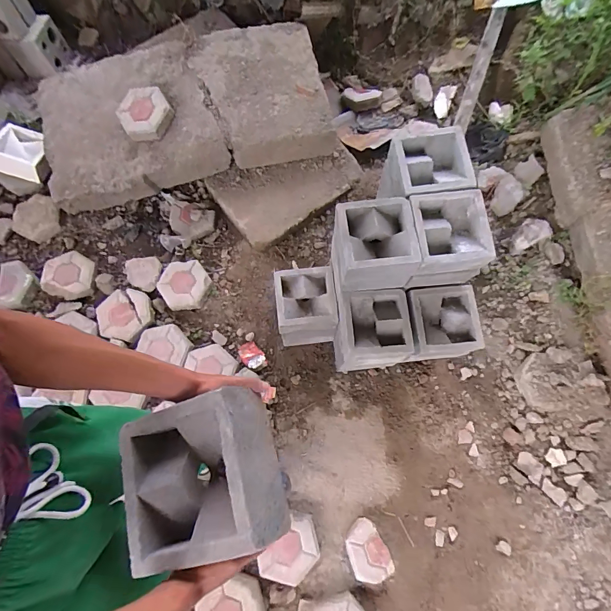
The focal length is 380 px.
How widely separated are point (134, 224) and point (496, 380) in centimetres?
158.4

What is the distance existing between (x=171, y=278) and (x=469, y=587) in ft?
4.947

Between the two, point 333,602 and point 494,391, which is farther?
point 494,391

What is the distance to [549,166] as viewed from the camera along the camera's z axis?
1501mm

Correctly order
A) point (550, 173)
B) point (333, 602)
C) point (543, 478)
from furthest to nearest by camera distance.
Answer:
point (550, 173), point (543, 478), point (333, 602)

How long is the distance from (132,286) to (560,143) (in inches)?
67.89

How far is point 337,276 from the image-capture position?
1.115 m

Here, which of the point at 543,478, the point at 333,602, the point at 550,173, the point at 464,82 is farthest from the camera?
the point at 464,82

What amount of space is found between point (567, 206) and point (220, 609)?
5.873ft

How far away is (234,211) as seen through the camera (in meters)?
1.557

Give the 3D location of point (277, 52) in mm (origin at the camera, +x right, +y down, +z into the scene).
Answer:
(-106, -971, 1449)

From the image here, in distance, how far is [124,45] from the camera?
71.02 inches

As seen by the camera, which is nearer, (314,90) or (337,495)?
(337,495)

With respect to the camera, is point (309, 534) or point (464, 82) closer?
point (309, 534)

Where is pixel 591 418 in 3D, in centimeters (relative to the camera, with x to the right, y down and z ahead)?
(101.2, 40.1, 133.8)

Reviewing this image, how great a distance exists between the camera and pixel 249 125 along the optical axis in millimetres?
1439

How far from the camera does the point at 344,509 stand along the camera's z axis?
1.310m

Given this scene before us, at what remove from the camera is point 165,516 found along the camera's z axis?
1.762 ft

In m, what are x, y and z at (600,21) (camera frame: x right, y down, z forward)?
(1.048, -1.010, 1.345)

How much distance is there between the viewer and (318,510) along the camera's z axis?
1306 mm

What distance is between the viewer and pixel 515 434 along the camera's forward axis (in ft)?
4.540

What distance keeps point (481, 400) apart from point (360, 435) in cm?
48.0

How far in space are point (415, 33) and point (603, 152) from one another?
1.008m
